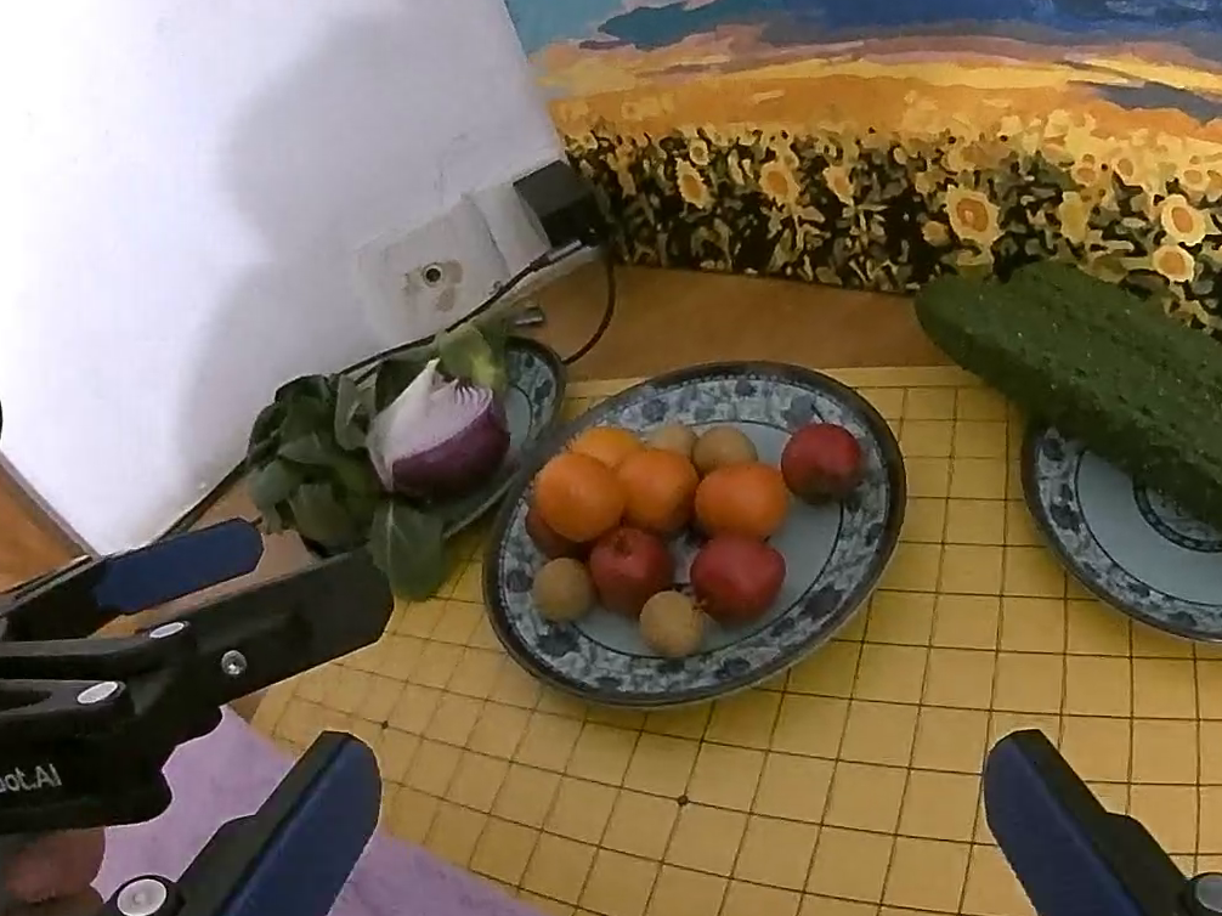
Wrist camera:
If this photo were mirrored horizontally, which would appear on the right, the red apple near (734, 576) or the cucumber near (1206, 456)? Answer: the red apple
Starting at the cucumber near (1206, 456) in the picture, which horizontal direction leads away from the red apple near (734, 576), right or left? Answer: right
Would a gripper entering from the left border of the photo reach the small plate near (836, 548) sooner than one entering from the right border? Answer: no
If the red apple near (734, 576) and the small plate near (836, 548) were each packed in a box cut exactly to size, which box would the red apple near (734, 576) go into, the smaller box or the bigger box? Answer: the smaller box
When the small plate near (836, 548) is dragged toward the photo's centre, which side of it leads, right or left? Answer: left
